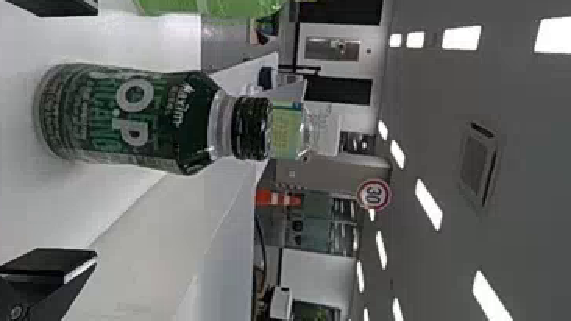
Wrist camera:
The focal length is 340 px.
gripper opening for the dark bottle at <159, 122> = 2.1 in.
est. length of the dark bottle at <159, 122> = 5.3 in.
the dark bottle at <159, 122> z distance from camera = 6.9 in.
